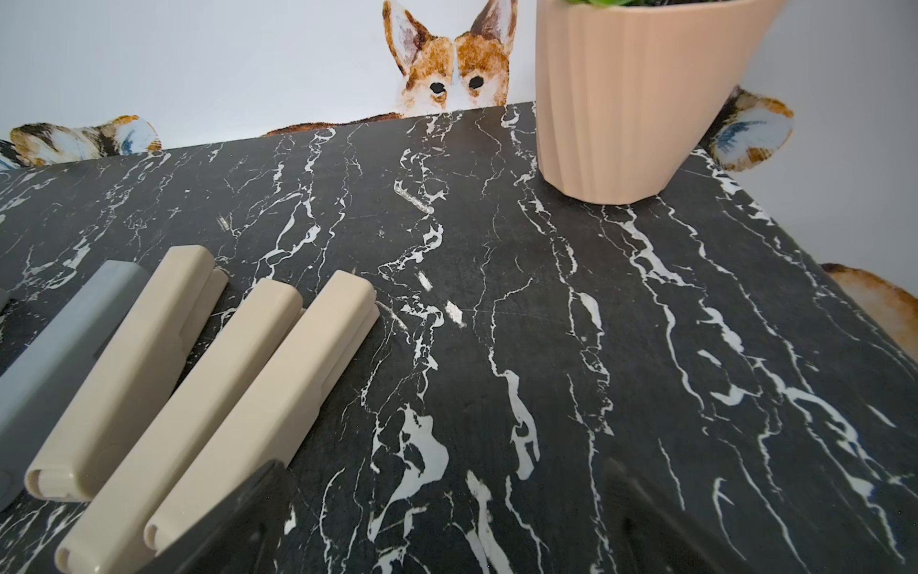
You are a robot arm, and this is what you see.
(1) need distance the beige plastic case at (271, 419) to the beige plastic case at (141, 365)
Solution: 94 mm.
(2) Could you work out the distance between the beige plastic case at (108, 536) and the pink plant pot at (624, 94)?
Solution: 308 mm.
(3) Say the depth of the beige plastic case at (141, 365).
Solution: 177 mm.
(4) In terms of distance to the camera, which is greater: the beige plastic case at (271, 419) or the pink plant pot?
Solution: The pink plant pot.
